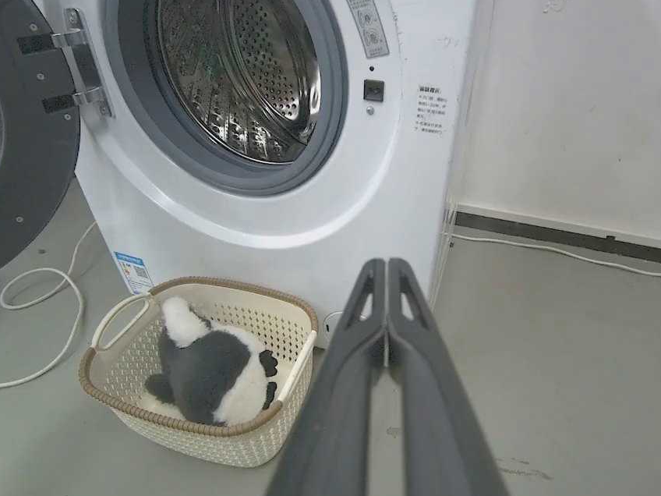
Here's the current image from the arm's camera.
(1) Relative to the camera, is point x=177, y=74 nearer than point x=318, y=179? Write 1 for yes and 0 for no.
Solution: 0
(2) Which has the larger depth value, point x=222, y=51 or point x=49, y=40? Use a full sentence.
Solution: In this photo, of point x=222, y=51 and point x=49, y=40, the more distant one is point x=222, y=51.
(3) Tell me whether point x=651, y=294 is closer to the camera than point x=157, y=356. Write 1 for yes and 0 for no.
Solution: 0
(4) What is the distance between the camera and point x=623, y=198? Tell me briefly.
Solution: From the lens, point x=623, y=198 is about 82.4 centimetres away.
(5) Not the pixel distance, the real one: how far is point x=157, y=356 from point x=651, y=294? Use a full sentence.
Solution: The actual distance between point x=157, y=356 and point x=651, y=294 is close to 103.3 centimetres.
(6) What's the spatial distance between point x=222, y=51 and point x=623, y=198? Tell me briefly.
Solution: The distance of point x=222, y=51 from point x=623, y=198 is about 92.0 centimetres.
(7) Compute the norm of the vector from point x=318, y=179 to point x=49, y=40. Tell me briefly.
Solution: Going straight from point x=318, y=179 to point x=49, y=40 covers 37.6 centimetres.
